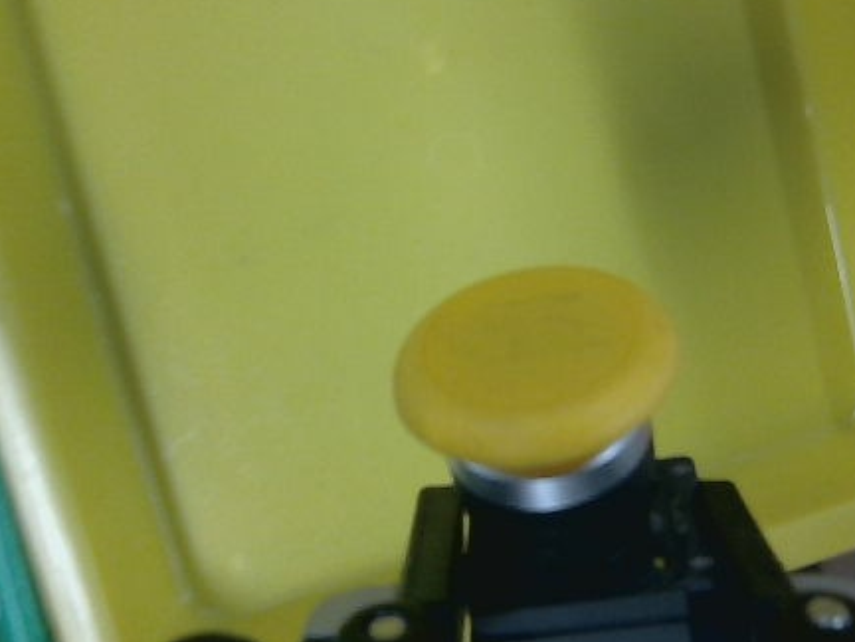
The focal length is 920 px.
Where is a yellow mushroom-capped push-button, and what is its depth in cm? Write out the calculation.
Pixel: (537, 365)
Edge pixels: (396, 372), (673, 372)
Apparent size = 673 - 396 = 277 px
Real size ≈ 4.1 cm
Depth = focal length * real size / apparent size = 920 * 4.1 / 277 = 13.6 cm
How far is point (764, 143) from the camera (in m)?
0.281
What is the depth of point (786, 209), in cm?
28.3
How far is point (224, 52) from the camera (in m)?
0.260
